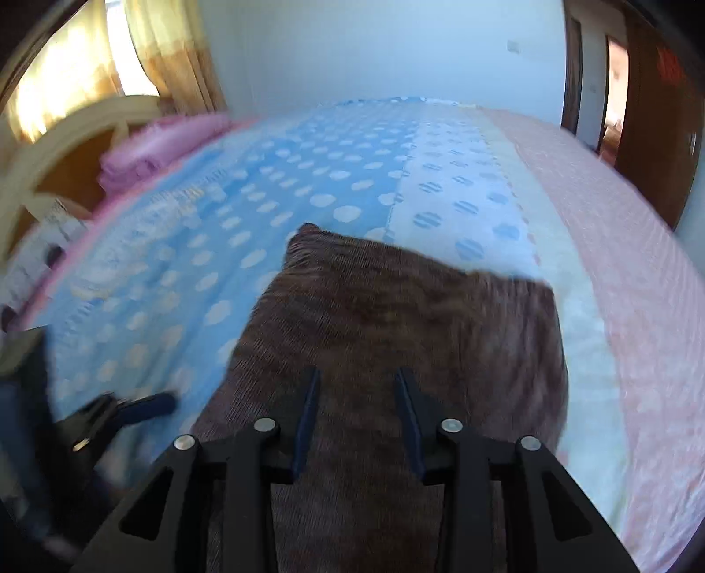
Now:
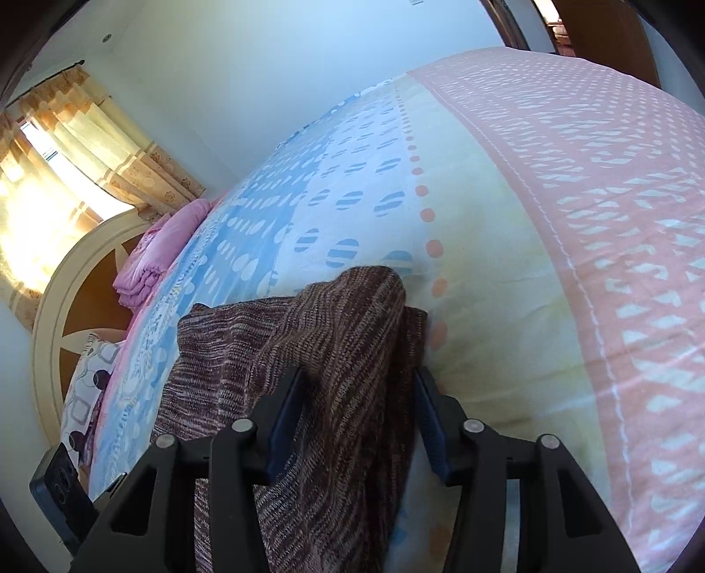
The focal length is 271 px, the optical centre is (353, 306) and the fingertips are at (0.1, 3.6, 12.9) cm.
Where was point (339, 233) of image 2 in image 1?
[464, 232]
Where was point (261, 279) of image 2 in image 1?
[369, 229]
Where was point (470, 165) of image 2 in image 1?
[561, 239]
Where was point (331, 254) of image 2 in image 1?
[459, 246]
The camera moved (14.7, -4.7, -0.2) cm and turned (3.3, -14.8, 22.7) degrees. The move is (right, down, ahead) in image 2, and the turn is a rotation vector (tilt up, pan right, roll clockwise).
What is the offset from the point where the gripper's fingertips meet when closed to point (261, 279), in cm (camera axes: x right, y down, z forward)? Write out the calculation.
Same point in image 1: (369, 229)
Lens distortion: small
Corrected for the turn = (369, 229) rotated by (-3.3, 14.8, -22.7) degrees = (410, 229)
Shift in x = 410 − 261 = 149 px
Pixels from centre = 410 − 353 = 57 px
Depth = (focal length × move right − pixels from centre × move ahead) ÷ shift = (271 × 14.7 − 57 × (-0.2)) ÷ 149 = (3983.7 − (-11.4)) ÷ 149 = 3995.1 ÷ 149 = 26.8 cm
Right of the camera ≈ -9.5 cm
Down from the camera ≈ -2.8 cm
From the fingertips = (right, down, depth) − fingertips = (-9.5, -2.8, 26.8) − (0.1, 3.6, 12.9) = (-9.6, -6.4, 13.9) cm
Would the fingertips close on that exact spot? no
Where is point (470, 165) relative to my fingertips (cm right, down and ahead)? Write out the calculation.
Same point in image 1: (561, 239)
Lens distortion: too large to triangulate
Depth by eye ≈ 17.8 cm
Right of the camera ≈ 9.2 cm
Down from the camera ≈ -11.1 cm
From the fingertips = (right, down, depth) − fingertips = (9.2, -11.1, 17.8) − (0.1, 3.6, 12.9) = (9.1, -14.7, 4.9) cm
Would the fingertips close on that exact spot? no
